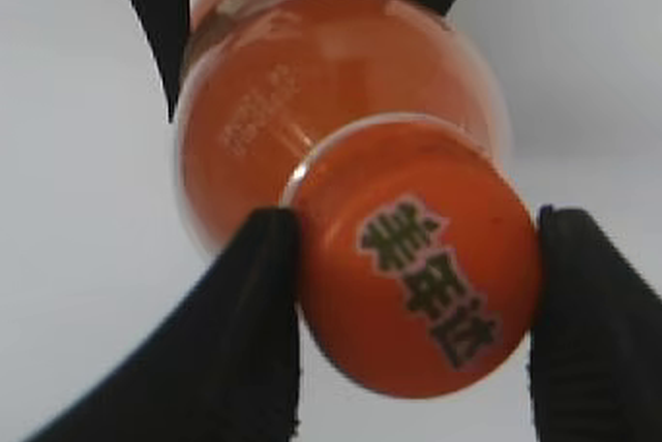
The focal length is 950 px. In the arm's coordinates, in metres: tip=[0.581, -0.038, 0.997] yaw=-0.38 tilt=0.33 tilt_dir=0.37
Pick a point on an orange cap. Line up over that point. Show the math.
Orange cap: at (419, 280)
Where the gripper would land: (420, 288)
Gap right in the picture ~ -0.003 m
Gap up in the picture ~ 0.005 m
Picture right, in the arm's axes = (cos(yaw), sin(yaw)) = (cos(-0.38), sin(-0.38)) = (0.929, -0.371)
Picture up, in the arm's axes = (-sin(yaw), cos(yaw)) = (0.371, 0.929)
Move = gap right * picture right + gap up * picture up = -0.003 * (0.929, -0.371) + 0.005 * (0.371, 0.929) = (-0.001, 0.006) m
Goal = tip + move = (0.581, -0.038) + (-0.001, 0.006) = (0.580, -0.032) m
Distance to move = sqrt((-0.001)**2 + 0.006**2) = 0.006 m
Already lined up (within 0.02 m)? 0.006 < 0.02, so yes
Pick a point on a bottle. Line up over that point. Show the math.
Bottle: at (337, 103)
Where the gripper would land: (420, 288)
Gap right in the picture ~ -0.005 m
Gap up in the picture ~ 0.018 m
Picture right, in the arm's axes = (cos(yaw), sin(yaw)) = (cos(-0.38), sin(-0.38)) = (0.929, -0.371)
Picture up, in the arm's axes = (-sin(yaw), cos(yaw)) = (0.371, 0.929)
Move = gap right * picture right + gap up * picture up = -0.005 * (0.929, -0.371) + 0.018 * (0.371, 0.929) = (0.002, 0.019) m
Goal = tip + move = (0.581, -0.038) + (0.002, 0.019) = (0.583, -0.019) m
Distance to move = sqrt(0.002**2 + 0.019**2) = 0.019 m
Already lined up (within 0.02 m)? 0.019 < 0.02, so yes
